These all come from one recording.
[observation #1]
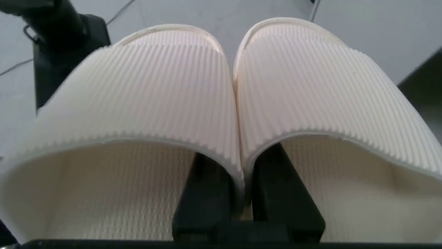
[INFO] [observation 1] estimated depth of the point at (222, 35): 0.80 m.
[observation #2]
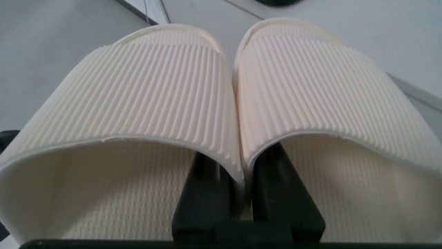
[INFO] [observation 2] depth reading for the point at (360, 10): 0.32 m.
